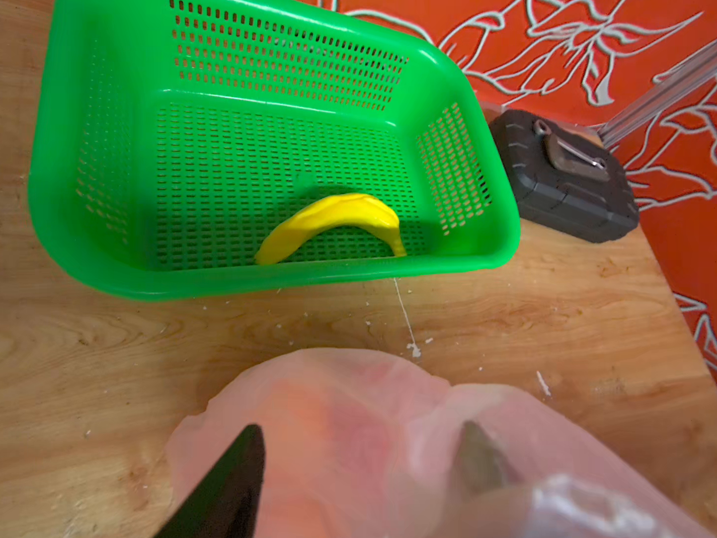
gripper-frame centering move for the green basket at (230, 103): 13 centimeters left; 6 centimeters up
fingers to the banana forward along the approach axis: 25 centimeters
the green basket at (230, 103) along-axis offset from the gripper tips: 33 centimeters
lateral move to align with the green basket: 13 centimeters left
